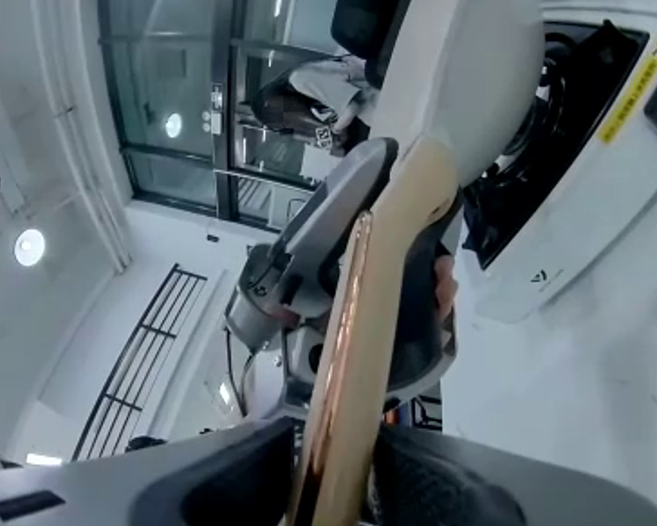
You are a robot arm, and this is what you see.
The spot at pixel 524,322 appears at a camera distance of 0.233 m.
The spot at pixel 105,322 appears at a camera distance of 3.771 m.
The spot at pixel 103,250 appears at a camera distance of 4.186 m.
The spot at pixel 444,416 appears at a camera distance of 0.312 m.
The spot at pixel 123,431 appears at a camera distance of 2.982 m.
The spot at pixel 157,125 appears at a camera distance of 3.327 m.
